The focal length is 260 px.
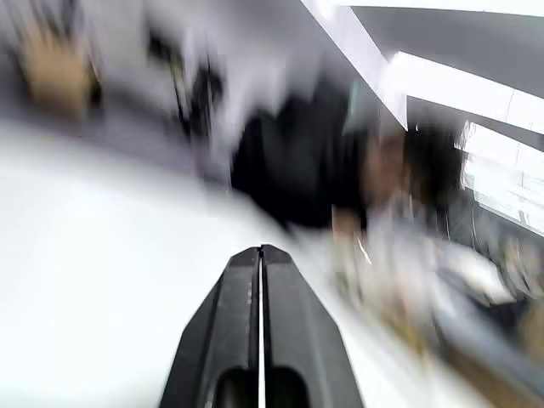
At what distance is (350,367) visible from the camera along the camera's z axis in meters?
0.056

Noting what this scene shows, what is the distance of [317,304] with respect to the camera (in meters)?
0.067

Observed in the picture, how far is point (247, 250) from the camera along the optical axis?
9.0 centimetres
